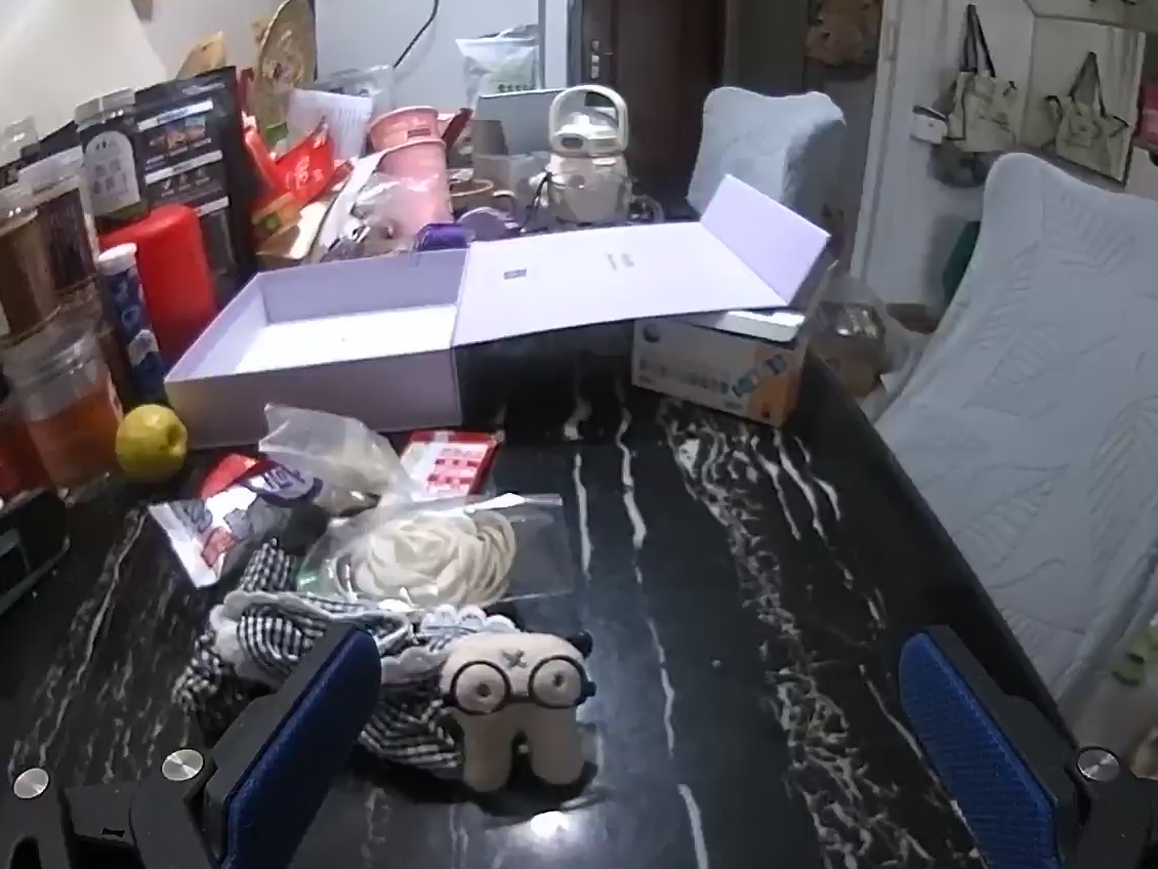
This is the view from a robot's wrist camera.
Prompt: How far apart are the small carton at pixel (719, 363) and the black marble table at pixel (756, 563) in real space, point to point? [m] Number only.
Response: 0.156

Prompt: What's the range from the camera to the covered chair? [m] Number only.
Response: 0.444

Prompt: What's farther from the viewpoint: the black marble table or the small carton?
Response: small carton

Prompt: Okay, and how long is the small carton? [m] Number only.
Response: 0.121

